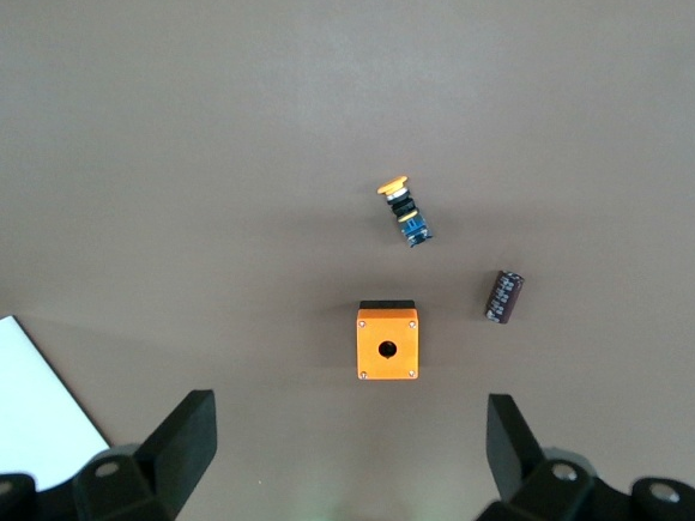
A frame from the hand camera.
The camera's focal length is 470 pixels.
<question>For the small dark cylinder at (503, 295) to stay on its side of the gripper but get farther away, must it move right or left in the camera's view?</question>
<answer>right</answer>
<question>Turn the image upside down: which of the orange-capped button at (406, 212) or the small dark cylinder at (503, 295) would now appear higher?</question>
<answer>the small dark cylinder</answer>
